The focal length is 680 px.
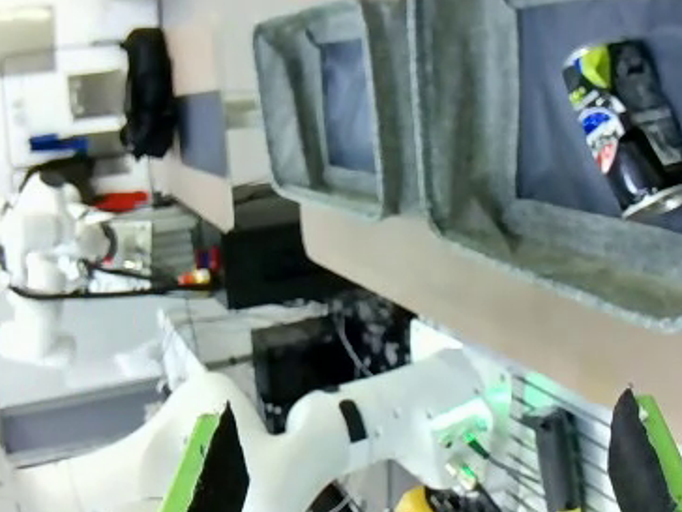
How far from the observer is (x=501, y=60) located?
535 millimetres

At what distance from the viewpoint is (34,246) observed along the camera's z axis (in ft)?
5.121

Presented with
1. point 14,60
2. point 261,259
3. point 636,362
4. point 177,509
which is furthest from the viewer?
point 14,60

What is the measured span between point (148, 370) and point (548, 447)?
2190mm

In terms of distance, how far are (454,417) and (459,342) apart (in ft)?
0.370

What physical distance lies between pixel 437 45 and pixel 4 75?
19.337 ft

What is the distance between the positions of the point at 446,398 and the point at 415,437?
0.066 metres

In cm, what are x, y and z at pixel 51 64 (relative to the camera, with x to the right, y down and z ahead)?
(-257.8, -167.5, 557.8)

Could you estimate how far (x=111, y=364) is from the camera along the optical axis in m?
2.613

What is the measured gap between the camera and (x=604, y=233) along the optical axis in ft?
1.535

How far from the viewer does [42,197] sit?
5.098ft

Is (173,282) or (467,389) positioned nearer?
(467,389)

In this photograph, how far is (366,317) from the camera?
9.184 ft

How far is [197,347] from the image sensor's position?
9.175ft

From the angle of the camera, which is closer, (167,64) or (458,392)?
(458,392)

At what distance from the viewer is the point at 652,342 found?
450 mm

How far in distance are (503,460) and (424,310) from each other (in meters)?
0.266

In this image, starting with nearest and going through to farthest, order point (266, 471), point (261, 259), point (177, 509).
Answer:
point (177, 509) < point (266, 471) < point (261, 259)

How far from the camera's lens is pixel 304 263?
203.6 cm

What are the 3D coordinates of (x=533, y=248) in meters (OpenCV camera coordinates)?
(0.152, -0.006, 0.532)

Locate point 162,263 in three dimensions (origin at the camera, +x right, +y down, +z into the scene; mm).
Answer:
(-573, 25, 2156)

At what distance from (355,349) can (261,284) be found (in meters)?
1.008

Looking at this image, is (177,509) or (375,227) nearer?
(177,509)
